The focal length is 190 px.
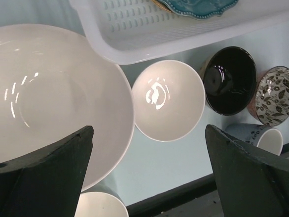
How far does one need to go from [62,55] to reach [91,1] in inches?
4.00

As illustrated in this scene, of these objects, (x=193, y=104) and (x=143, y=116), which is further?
(x=143, y=116)

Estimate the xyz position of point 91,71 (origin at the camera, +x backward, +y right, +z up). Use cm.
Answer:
(-27.7, -7.5, 5.3)

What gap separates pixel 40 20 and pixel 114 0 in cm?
10.5

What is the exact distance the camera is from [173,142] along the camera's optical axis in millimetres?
360

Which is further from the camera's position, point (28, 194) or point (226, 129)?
point (226, 129)

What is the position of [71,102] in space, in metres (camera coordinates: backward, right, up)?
(-0.286, -0.107, 0.008)

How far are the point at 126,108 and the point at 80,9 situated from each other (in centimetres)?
11.6

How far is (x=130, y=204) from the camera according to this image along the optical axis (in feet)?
1.153

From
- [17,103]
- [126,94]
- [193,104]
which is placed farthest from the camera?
[193,104]

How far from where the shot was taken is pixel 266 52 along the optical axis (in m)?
0.402

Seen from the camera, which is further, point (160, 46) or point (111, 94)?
point (111, 94)

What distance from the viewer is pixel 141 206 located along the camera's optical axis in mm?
363

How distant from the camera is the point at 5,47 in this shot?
0.212 metres

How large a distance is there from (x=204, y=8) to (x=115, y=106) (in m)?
0.205

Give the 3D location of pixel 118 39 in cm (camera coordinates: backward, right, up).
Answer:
(-29.0, -3.9, 10.4)

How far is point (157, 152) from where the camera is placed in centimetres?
35.1

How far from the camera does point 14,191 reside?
6.6cm

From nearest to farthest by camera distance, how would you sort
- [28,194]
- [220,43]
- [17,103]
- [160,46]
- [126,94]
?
[28,194], [160,46], [126,94], [17,103], [220,43]

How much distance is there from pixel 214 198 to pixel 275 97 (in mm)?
257

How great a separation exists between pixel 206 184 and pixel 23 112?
1.206 ft

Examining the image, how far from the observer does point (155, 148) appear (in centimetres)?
34.9

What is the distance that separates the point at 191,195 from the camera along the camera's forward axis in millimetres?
401
